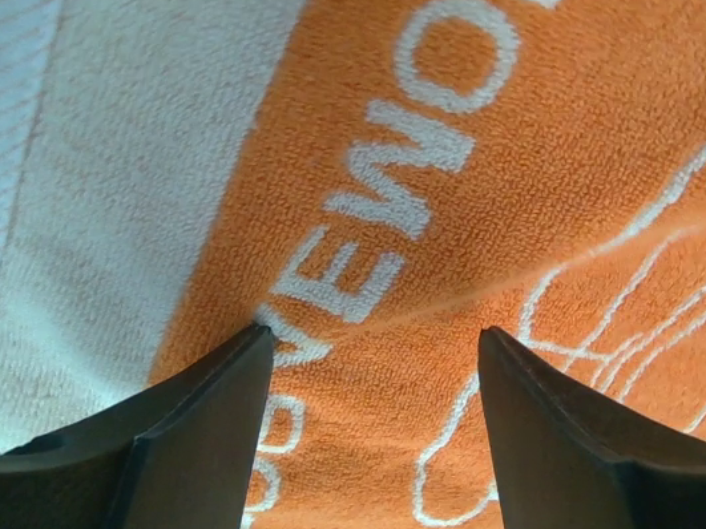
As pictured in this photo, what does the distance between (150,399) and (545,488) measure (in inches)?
2.56

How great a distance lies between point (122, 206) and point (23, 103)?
0.03 meters

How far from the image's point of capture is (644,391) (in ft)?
0.63

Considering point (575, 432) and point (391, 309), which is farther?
point (391, 309)

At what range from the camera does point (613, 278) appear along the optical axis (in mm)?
161

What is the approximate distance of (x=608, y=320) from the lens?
170 mm

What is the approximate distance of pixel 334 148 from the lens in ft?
0.41

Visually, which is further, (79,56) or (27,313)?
(27,313)

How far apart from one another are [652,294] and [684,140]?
0.05 metres

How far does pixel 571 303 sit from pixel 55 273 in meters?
0.13

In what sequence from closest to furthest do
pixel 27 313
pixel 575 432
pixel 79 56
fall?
pixel 575 432, pixel 79 56, pixel 27 313

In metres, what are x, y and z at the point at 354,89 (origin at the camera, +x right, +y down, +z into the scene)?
(0.000, -0.036, 0.118)

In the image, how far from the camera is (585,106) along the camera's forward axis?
12.9 centimetres

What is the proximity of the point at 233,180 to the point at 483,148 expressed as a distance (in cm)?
5.7

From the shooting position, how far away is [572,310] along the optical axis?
16.4 cm

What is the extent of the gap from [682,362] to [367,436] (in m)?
0.11

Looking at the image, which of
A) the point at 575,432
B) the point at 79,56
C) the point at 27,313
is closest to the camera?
the point at 575,432

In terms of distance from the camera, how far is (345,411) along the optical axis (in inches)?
6.50

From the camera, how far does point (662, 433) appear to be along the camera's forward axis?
0.254 ft

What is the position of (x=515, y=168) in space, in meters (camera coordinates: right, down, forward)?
(0.039, -0.023, 0.134)

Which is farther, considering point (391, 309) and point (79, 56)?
point (391, 309)

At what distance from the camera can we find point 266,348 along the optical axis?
0.14m

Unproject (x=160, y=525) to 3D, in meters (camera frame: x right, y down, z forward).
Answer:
(-0.026, 0.035, 0.078)
